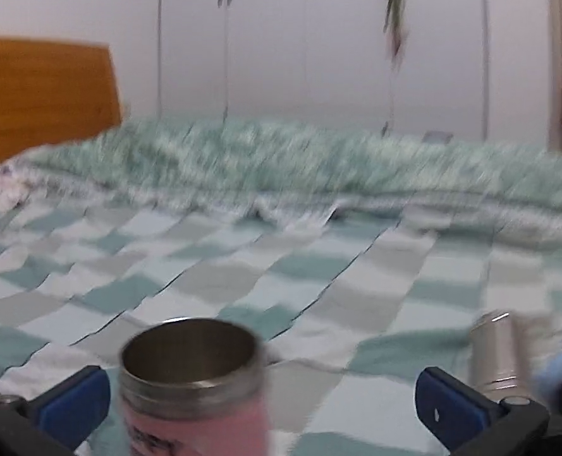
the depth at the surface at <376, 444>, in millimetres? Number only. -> 304
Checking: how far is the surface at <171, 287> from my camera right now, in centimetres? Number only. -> 59.8
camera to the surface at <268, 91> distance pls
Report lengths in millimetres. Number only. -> 2227
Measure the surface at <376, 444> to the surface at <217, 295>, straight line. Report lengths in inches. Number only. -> 12.7
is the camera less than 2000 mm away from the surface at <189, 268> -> Yep.
